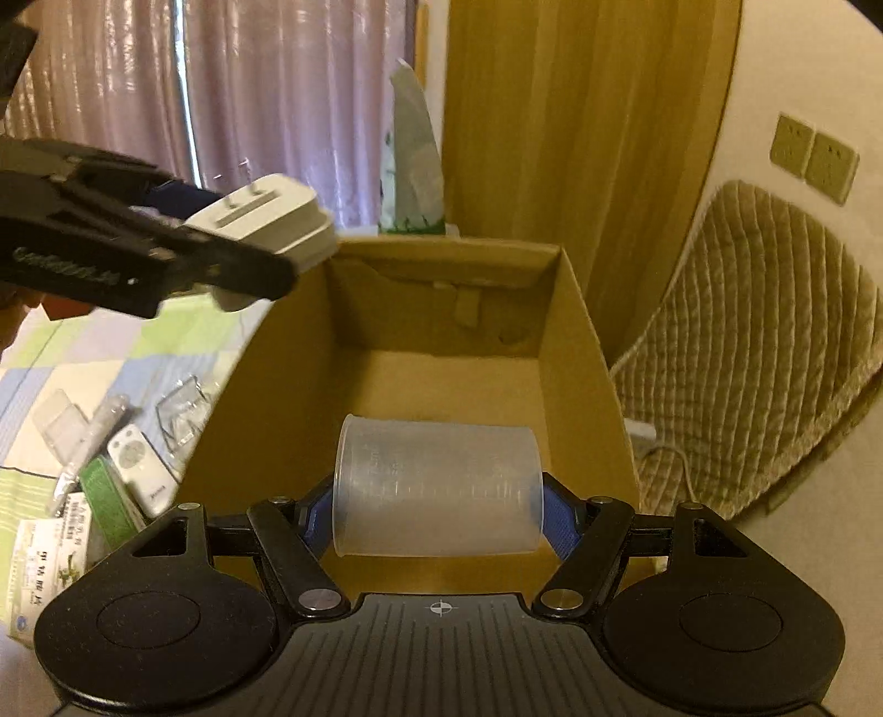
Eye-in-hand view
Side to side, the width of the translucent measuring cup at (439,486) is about 4.4 centimetres.
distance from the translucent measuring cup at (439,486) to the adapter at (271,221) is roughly 11.7 centimetres
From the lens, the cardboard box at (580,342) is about 26.9 centimetres away.
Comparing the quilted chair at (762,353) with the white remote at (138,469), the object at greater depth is the quilted chair.
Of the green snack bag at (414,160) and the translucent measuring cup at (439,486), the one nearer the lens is the translucent measuring cup.
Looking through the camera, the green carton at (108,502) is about 21.8 centimetres away.
